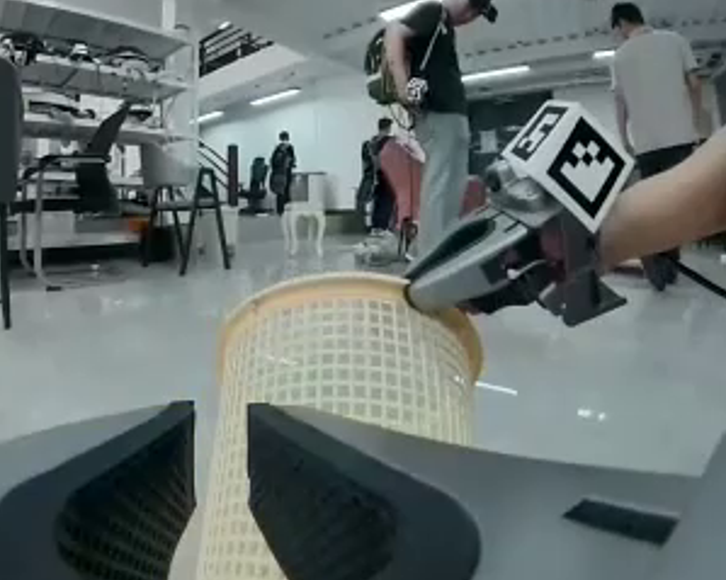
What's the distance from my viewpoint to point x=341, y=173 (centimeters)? about 578.9 cm
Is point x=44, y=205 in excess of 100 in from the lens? no
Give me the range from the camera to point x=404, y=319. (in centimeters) about 31.4 cm
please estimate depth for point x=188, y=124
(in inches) about 105.4 in
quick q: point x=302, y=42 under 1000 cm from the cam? yes
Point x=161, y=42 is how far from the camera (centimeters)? about 225.5 cm
